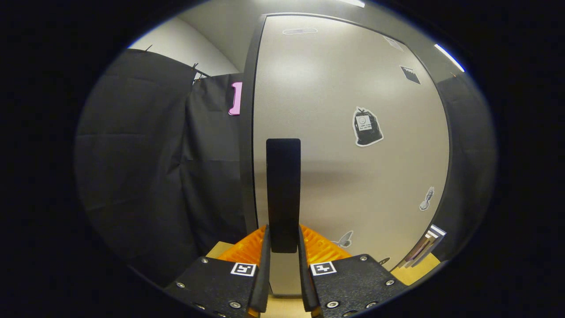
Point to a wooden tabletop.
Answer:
[417,269]

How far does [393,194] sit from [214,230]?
98.3 centimetres

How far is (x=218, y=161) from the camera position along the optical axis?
0.80 metres

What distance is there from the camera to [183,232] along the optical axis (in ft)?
2.20

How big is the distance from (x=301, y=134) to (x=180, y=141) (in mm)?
964

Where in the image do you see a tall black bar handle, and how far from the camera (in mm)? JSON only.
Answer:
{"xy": [283, 185], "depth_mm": 116}

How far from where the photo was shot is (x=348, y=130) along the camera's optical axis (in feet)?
0.49

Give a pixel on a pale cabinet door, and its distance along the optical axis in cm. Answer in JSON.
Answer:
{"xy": [348, 132], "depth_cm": 14.9}

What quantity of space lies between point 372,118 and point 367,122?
0.034 feet

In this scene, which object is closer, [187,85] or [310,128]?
[310,128]

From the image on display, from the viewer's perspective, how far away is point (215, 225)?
2.563 ft

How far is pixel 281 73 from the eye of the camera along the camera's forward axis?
141 mm

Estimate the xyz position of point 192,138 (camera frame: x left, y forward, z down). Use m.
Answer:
(0.611, 0.792, -0.197)

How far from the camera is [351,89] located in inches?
5.54

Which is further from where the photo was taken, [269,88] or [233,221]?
[233,221]

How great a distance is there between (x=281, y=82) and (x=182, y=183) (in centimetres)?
92.7

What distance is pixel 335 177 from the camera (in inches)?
6.19

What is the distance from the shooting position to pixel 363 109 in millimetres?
144

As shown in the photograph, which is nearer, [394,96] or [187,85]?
[394,96]

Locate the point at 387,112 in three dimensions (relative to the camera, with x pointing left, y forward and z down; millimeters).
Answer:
(-132, 142, -78)
